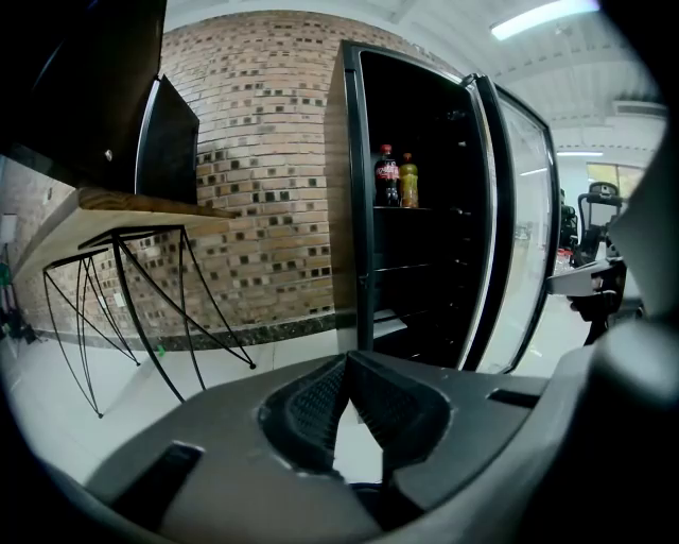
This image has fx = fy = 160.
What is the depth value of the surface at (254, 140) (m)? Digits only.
0.615
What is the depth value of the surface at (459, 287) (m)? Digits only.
0.418
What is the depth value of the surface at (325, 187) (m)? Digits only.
0.778
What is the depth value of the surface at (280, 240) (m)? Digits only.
0.783
